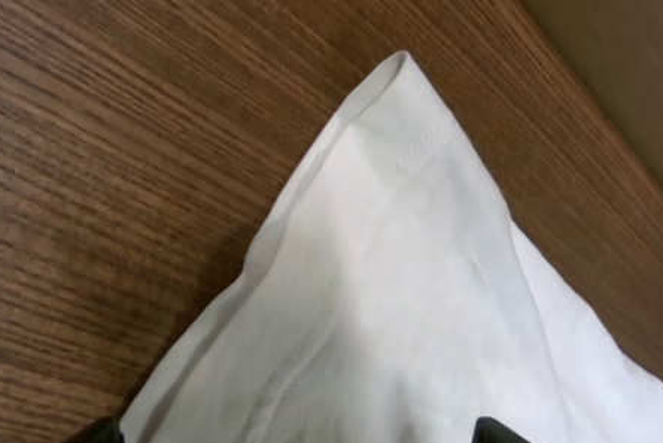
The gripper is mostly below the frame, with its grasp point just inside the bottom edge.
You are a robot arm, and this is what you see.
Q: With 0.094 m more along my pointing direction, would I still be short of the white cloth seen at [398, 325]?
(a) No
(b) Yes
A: (a)
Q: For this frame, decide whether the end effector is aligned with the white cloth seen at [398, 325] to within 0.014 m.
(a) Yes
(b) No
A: (b)
